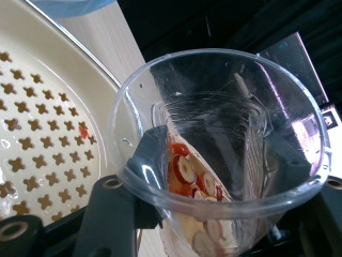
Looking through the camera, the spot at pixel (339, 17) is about 164.0 centimeters away.
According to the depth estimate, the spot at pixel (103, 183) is 7.5 centimeters from the camera.
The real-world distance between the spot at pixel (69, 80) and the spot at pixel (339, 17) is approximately 214.5 centimeters.
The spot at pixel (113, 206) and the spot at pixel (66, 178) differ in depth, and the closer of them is the spot at pixel (113, 206).
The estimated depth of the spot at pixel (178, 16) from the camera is 160.1 centimeters.
